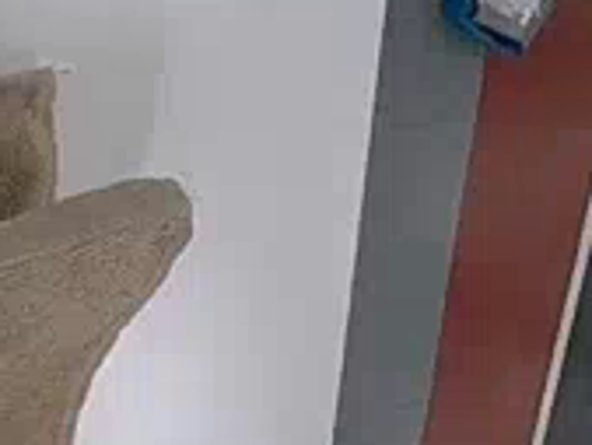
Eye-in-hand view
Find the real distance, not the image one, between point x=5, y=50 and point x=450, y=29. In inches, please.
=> The Euclidean distance from point x=5, y=50 to point x=450, y=29 measures 69.8 inches.
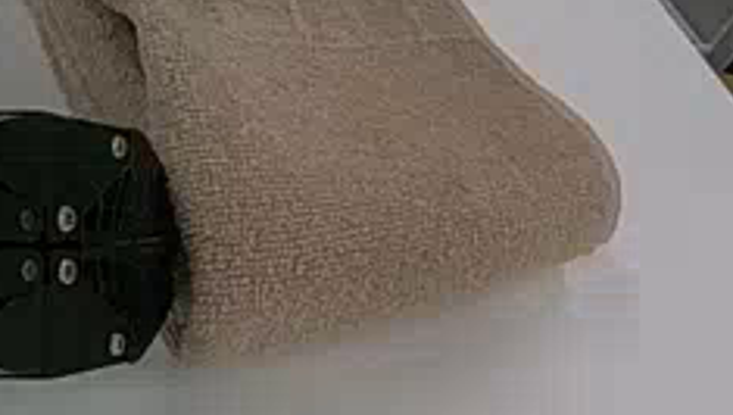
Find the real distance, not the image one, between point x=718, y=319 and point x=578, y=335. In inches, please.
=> The Euclidean distance from point x=718, y=319 to point x=578, y=335 measures 3.2 inches.
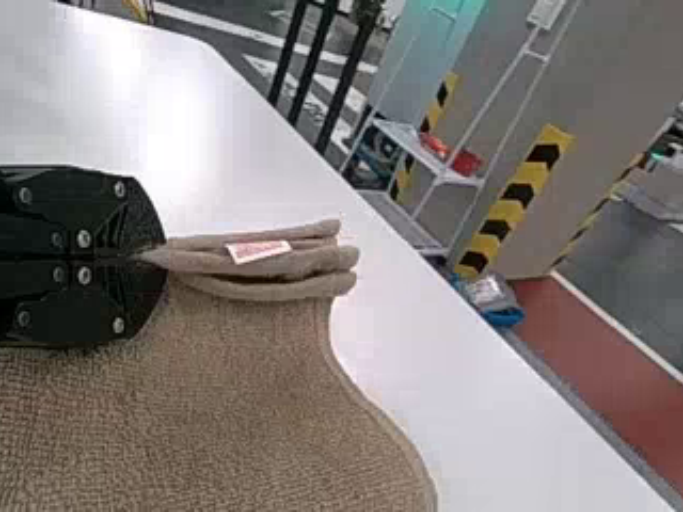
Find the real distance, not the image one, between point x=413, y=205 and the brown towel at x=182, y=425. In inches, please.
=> The Euclidean distance from point x=413, y=205 to the brown towel at x=182, y=425 measures 94.8 inches.
